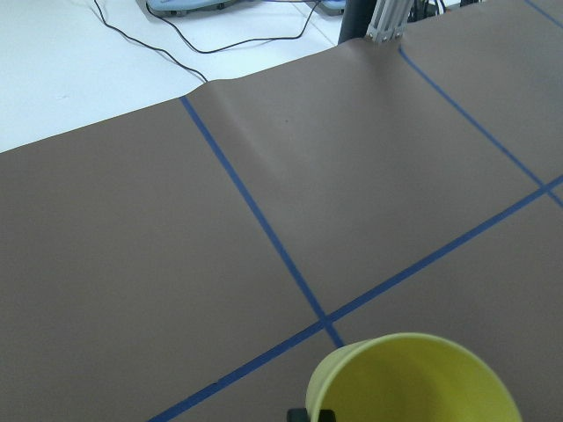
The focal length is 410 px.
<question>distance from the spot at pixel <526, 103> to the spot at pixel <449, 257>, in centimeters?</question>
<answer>37.4cm</answer>
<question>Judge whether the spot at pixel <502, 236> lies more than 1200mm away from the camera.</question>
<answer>nope</answer>
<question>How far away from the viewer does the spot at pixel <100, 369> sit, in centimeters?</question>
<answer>40.7cm</answer>
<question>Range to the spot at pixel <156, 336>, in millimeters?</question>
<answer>431mm</answer>
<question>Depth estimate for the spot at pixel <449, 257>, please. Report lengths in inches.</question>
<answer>20.6in</answer>
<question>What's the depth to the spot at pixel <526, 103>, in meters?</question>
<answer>0.708m</answer>
